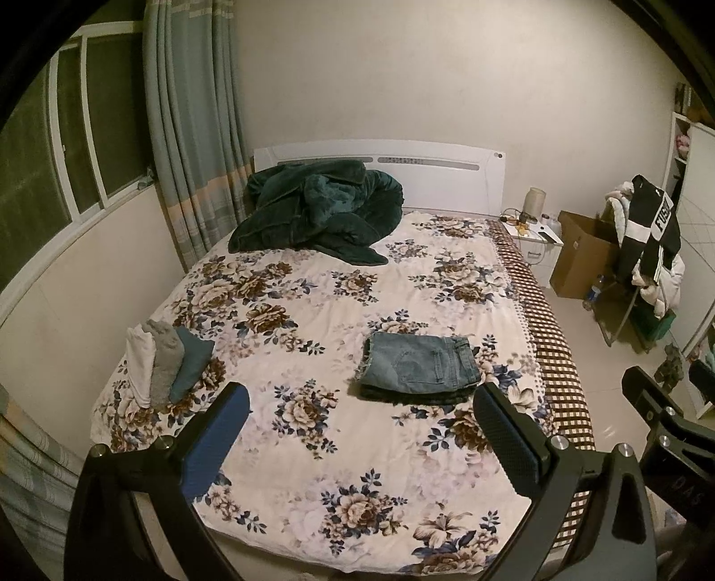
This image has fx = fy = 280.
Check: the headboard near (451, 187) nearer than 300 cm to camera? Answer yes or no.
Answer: yes
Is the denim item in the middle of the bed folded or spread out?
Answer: Folded
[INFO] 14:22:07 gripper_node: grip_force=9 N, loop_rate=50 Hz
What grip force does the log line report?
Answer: The log line reports a grip force of 9 N.
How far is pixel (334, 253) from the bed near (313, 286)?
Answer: 27 cm
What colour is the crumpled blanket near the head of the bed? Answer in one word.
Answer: Green
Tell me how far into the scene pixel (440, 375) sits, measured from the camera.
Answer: 74 cm
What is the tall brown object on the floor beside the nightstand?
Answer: A cardboard box
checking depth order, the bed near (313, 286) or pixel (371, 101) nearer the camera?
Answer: the bed near (313, 286)
